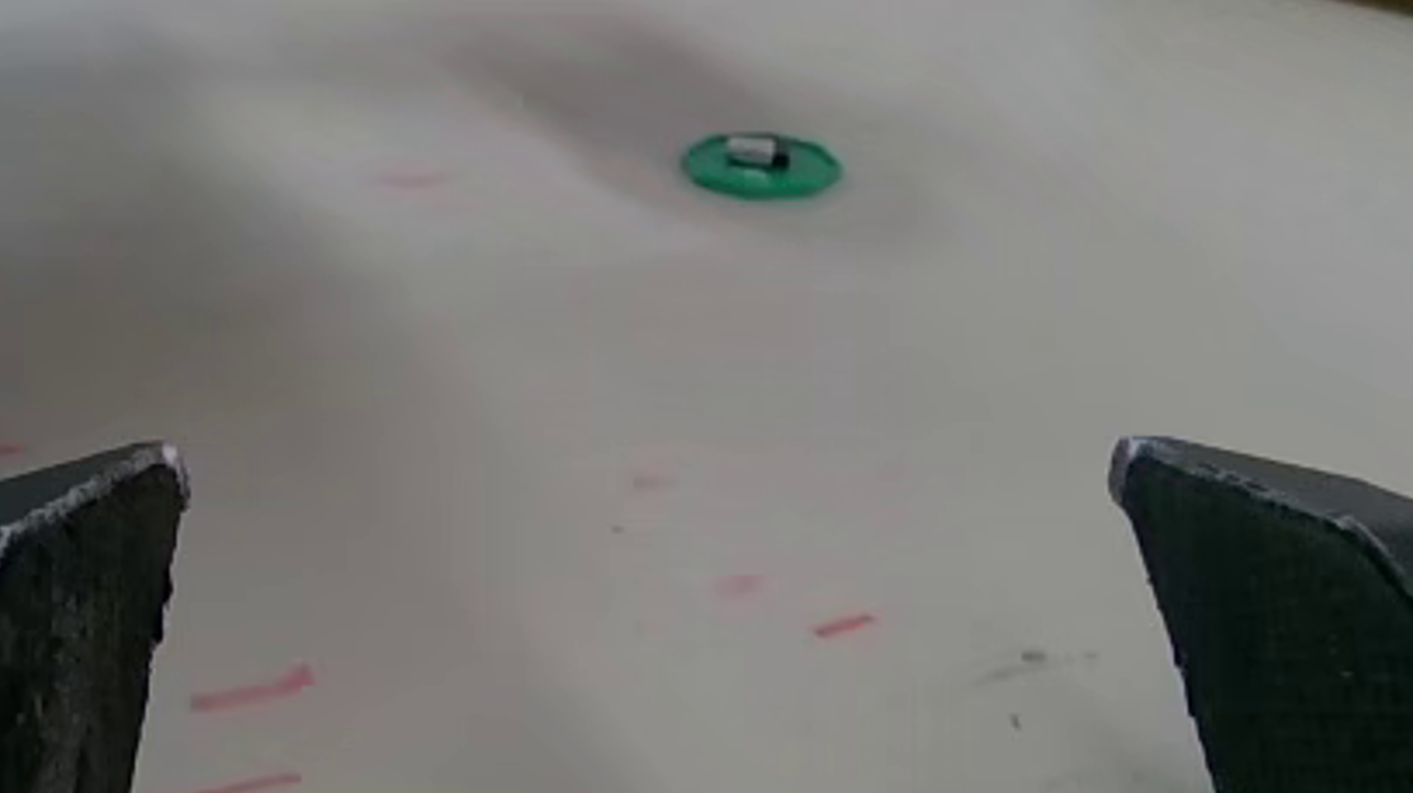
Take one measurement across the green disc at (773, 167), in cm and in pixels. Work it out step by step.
Physical size ≈ 4.7 cm
Opposite edges: (687, 167), (839, 167)
Apparent size = 839 − 687 = 152 px
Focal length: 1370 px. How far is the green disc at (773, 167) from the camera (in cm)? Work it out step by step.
Depth = focal length × physical size ÷ apparent size = 1370 × 4.7 ÷ 152 = 42.4 cm
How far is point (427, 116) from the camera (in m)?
0.462
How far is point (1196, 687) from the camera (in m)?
0.093
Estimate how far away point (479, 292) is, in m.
0.346
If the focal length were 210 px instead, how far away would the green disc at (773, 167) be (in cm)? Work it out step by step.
Depth = focal length × physical size ÷ apparent size = 210 × 4.7 ÷ 152 = 6.5 cm
